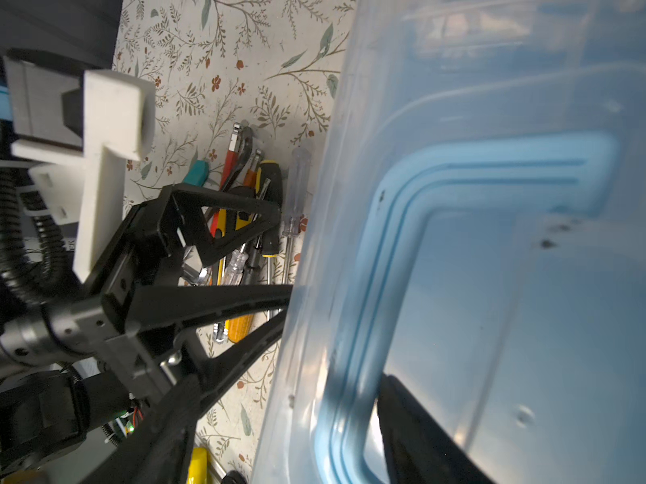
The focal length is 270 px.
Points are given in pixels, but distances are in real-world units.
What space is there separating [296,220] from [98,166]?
0.161 metres

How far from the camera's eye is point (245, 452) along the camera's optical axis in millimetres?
279

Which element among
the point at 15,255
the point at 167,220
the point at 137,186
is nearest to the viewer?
the point at 15,255

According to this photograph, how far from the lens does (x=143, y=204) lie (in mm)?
170

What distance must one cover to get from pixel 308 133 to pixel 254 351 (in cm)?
18.5

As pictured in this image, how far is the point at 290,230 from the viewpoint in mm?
252

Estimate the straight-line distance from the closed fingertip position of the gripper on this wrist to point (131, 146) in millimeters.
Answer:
111

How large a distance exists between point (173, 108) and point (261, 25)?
0.158 metres

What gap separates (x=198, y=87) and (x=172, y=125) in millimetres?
63

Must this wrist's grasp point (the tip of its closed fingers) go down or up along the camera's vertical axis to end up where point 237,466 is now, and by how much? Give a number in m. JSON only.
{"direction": "down", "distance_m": 0.176}

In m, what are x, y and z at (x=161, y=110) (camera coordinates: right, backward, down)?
(-0.228, -0.352, -0.174)

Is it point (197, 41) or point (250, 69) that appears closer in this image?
point (250, 69)

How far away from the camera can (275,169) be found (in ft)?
0.792

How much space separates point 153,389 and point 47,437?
315 millimetres

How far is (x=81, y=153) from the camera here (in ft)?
0.334

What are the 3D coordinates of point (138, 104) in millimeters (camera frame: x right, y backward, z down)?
(-76, -102, -53)

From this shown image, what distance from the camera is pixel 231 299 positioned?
0.375ft

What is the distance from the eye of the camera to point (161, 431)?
0.065 metres

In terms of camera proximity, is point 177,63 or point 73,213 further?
point 177,63

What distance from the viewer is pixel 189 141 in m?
0.325

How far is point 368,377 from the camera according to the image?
0.327 ft

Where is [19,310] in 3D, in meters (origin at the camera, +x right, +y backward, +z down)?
(-0.154, -0.120, 0.033)

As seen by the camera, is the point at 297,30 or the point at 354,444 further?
the point at 297,30

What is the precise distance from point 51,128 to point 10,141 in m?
0.026

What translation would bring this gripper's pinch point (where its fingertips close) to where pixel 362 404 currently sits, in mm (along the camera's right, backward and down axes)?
(27, -5, 5)

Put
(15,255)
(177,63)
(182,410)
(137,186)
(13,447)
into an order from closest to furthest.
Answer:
(182,410) → (15,255) → (13,447) → (177,63) → (137,186)

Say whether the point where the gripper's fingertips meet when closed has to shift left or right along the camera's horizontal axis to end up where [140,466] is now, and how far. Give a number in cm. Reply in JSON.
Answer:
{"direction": "left", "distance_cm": 2.7}
